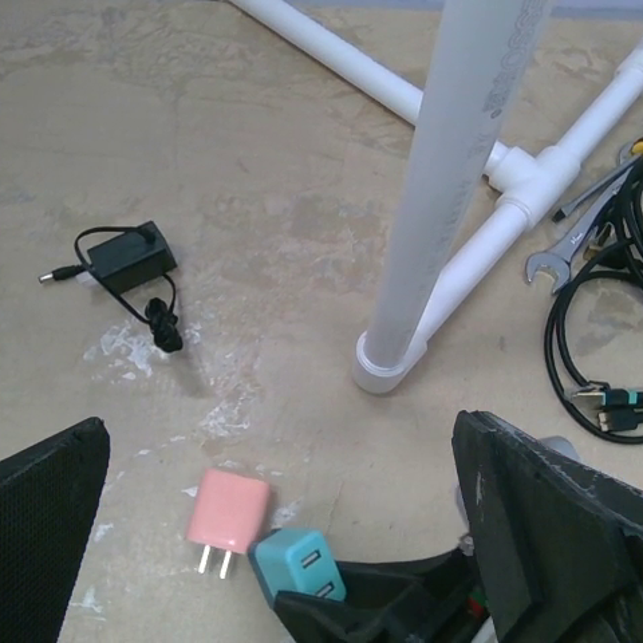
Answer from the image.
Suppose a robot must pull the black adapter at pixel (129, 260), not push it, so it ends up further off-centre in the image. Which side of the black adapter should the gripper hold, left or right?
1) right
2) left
2
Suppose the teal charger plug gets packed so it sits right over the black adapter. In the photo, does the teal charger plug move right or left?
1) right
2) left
2
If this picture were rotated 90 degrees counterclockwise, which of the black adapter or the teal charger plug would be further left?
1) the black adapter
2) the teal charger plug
1
